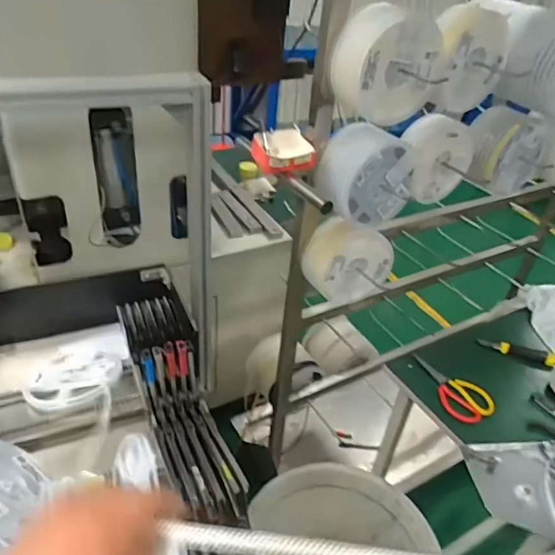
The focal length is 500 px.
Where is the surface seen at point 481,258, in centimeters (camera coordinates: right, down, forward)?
(59.5, -5.5, 145.2)

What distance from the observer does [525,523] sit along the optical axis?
82.6cm

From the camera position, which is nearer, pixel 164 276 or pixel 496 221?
pixel 164 276

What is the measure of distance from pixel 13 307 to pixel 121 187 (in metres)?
0.349

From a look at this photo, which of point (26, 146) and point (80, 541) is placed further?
point (26, 146)

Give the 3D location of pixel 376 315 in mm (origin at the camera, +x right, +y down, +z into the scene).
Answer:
(341, 129, 1714)

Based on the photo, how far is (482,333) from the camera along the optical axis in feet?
4.220

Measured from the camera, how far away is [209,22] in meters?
1.235

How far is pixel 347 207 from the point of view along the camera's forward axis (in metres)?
0.922

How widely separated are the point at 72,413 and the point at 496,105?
1.030 metres

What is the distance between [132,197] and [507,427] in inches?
37.80

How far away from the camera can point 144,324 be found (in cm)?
83.5

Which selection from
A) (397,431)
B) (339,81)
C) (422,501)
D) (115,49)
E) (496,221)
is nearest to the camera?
(339,81)

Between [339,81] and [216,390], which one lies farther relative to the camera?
[216,390]

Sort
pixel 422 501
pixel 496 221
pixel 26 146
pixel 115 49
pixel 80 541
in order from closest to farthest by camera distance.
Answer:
1. pixel 80 541
2. pixel 26 146
3. pixel 115 49
4. pixel 422 501
5. pixel 496 221

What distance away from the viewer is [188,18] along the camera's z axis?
104.3 cm

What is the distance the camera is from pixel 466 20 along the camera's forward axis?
0.881m

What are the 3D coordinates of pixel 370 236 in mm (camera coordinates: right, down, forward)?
(191, -83, 1018)

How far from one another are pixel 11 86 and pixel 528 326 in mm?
1264

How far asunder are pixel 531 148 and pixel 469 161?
15.1 cm

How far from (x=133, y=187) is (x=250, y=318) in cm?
61.9

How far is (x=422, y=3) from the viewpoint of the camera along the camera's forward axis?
2.740ft

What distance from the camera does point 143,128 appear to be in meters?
1.089
